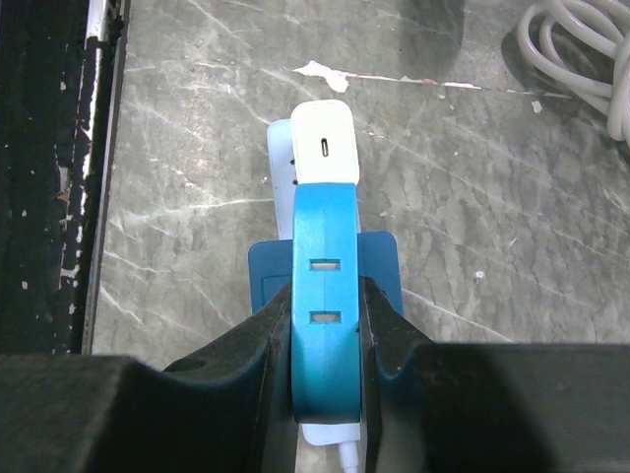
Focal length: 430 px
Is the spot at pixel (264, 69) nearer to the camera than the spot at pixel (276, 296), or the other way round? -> spot at pixel (276, 296)
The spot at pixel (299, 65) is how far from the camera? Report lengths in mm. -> 262
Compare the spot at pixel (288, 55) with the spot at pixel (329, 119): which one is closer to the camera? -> spot at pixel (329, 119)
